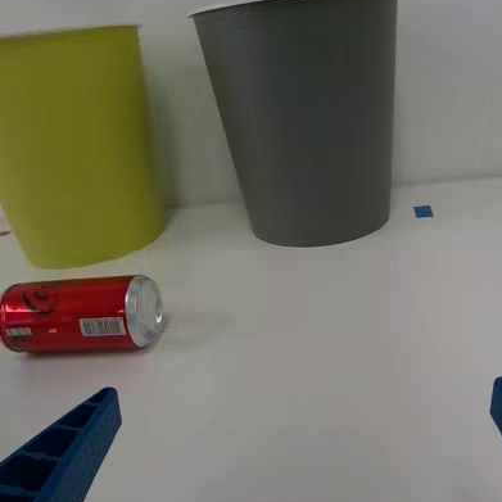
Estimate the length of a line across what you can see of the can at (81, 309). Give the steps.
Actual span ≈ 5.2 cm
Edge pixels: (80, 278), (83, 352)
Span in the image = √((83 - 80)² + (352 - 278)²) = 74 px
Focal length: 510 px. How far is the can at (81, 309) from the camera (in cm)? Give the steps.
Depth = focal length · actual span / span in the image = 510 · 5.2 / 74 = 35.8 cm
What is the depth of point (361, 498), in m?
0.23
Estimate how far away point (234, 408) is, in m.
0.30
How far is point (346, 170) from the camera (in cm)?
47.6
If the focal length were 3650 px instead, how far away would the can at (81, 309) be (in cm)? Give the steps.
Depth = focal length · actual span / span in the image = 3650 · 5.2 / 74 = 256.5 cm
